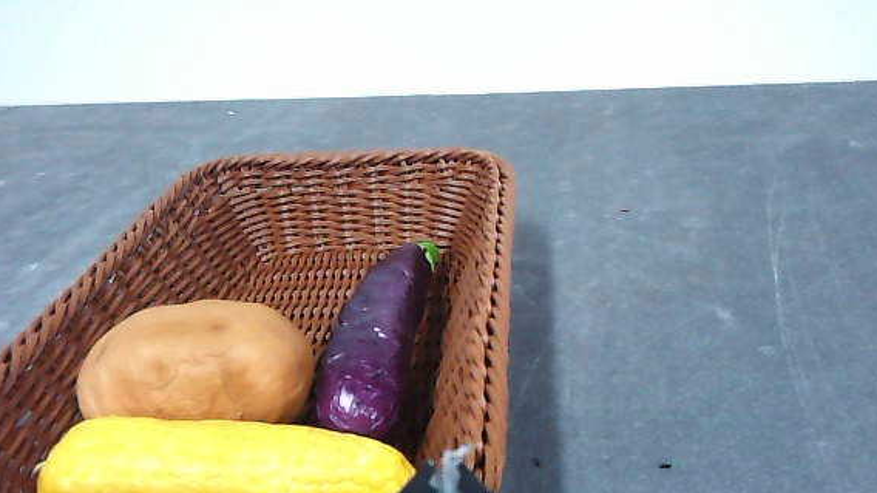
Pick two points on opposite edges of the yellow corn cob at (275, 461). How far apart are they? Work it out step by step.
True span: about 12.1 cm
Edges: (45, 460), (408, 463)
Span in the image = sqrt((408 - 45)^2 + (463 - 460)^2) = 363 px
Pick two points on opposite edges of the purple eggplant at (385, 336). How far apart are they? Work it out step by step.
True span: about 3.2 cm
Edges: (337, 324), (412, 343)
Span in the image = sqrt((412 - 337)^2 + (343 - 324)^2) = 77 px
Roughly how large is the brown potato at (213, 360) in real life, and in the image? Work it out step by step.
True span: about 8.5 cm
Edges: (87, 358), (314, 362)
Span in the image = sqrt((314 - 87)^2 + (362 - 358)^2) = 227 px
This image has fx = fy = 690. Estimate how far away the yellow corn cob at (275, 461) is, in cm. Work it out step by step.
Distance from the camera = focal length * true span / span in the image = 690 * 12.1 / 363 = 23.0 cm
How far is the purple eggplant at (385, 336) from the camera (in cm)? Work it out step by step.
Distance from the camera = focal length * true span / span in the image = 690 * 3.2 / 77 = 28.7 cm
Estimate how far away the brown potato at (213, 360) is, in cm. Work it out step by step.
Distance from the camera = focal length * true span / span in the image = 690 * 8.5 / 227 = 25.8 cm
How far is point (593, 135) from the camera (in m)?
0.588
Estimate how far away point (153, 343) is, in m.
0.256
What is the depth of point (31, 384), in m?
0.265
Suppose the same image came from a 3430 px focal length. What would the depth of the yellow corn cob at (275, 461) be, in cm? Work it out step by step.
Distance from the camera = focal length * true span / span in the image = 3430 * 12.1 / 363 = 114.3 cm
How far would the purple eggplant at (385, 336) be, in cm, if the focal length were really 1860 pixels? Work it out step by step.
Distance from the camera = focal length * true span / span in the image = 1860 * 3.2 / 77 = 77.3 cm
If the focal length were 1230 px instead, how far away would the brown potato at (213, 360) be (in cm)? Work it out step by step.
Distance from the camera = focal length * true span / span in the image = 1230 * 8.5 / 227 = 46.1 cm
